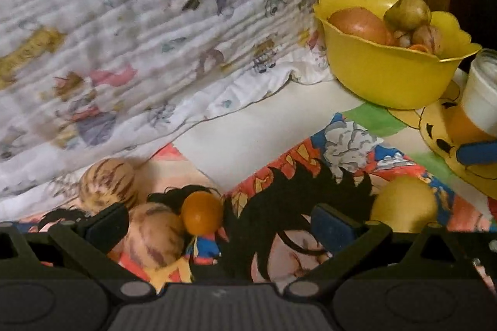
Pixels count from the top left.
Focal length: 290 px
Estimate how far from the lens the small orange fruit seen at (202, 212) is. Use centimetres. I'd estimate 21.1 centimetres.
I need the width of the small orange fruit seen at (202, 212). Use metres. Close to 0.033 metres.
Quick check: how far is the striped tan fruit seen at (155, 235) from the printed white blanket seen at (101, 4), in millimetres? Looks like 180 millimetres.
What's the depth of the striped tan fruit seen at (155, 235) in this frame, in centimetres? It's roughly 18.6 centimetres from the lens.
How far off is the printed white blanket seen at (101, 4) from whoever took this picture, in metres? About 0.195 metres.
